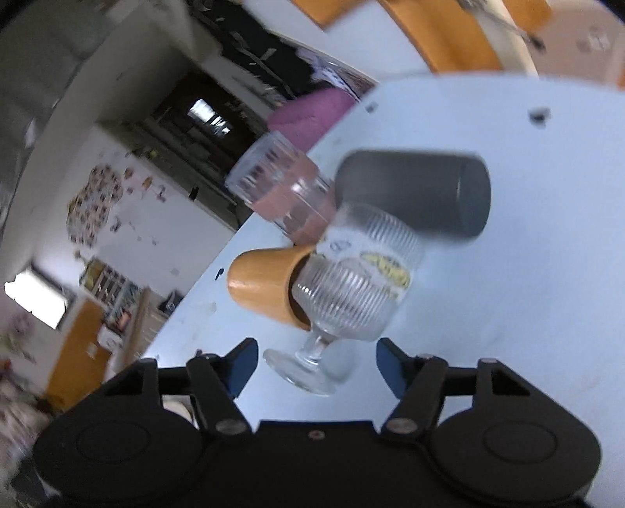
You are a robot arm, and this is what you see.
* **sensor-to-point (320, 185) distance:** 25.7 centimeters
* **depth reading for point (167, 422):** 5.1 centimeters
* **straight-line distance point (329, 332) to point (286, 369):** 4.0 centimeters
